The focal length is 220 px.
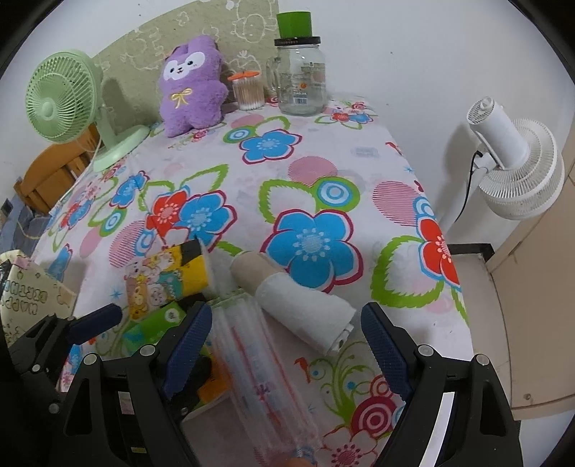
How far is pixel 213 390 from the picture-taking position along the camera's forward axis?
0.337ft

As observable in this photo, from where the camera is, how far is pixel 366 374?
11.6 centimetres

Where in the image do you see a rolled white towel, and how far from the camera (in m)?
(308,305), 0.128 m

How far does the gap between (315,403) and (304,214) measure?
151 mm

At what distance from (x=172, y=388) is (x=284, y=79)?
0.38 metres

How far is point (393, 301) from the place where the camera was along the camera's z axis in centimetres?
14.1

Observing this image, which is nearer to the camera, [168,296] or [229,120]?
[168,296]

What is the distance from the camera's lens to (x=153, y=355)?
66 millimetres

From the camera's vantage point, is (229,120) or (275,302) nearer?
(275,302)

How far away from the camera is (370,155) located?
24.1cm

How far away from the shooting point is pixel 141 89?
35.7 cm

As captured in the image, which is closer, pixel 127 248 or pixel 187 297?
pixel 187 297

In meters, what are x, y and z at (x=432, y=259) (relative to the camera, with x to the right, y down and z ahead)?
(0.122, 0.011, 0.155)

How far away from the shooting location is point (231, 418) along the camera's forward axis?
0.11 m

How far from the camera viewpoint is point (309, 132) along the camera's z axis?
0.28 metres

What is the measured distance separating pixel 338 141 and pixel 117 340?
333 millimetres

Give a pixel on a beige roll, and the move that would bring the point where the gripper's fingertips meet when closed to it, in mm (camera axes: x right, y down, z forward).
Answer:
(251, 269), offset (-24, -20, 18)

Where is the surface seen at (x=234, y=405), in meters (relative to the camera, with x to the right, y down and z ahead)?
(-0.028, 0.088, 0.097)

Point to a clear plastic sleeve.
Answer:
(251, 359)

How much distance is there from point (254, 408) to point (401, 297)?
0.399 ft
